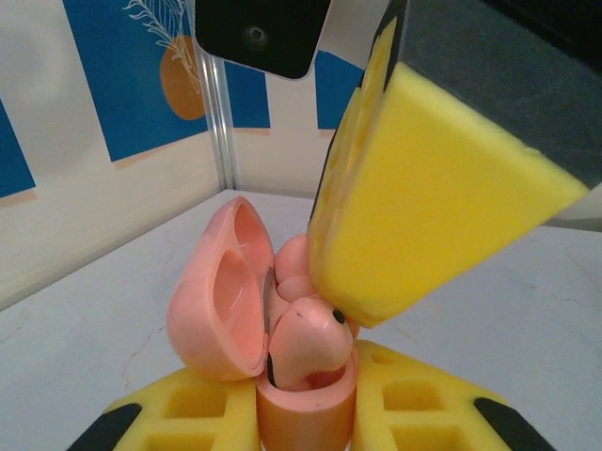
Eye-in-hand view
### Estimate depth: point [97, 82]. (Unit: cm) No need to be exact. Say it as you would aloud.
Fifty-eight centimetres

### What's the extra depth of point [56, 279] beyond the charging case at [303, 413] in cm? No need to be exact. Say it as you would aloud.
Forty-nine centimetres

### Point [532, 381] vs point [33, 46]: is the first one nearer the camera? Return a boolean.
True

### If you stretched a string from the charging case at [303, 413] straight to point [97, 82], how long would it be in cm? No need to be exact. Say it as you would aloud.
Sixty-six centimetres

### Which of point [309, 190] and point [578, 398] is at the greater distance from the camera?
Point [309, 190]

### How far does the camera sit from point [446, 398] in cm? No need to be exact. Say it as you would aloud.
Six centimetres

